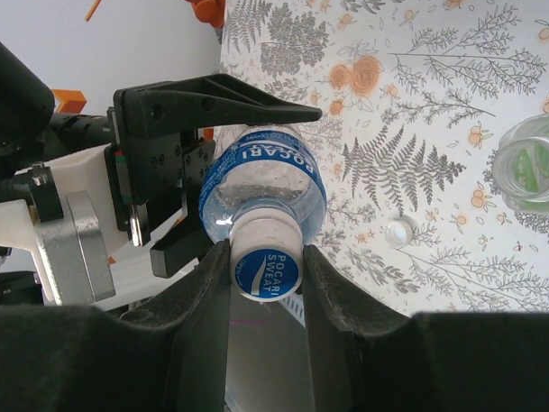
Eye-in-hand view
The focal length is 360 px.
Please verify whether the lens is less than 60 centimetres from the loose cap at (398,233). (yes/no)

yes

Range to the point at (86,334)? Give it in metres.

approx. 0.033 metres

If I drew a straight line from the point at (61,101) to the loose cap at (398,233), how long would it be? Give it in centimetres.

approx. 59.5 centimetres

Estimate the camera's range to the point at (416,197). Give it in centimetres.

approx. 38.8 centimetres

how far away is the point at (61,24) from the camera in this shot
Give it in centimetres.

approx. 57.4 centimetres

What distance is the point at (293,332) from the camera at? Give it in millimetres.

approx. 589 millimetres

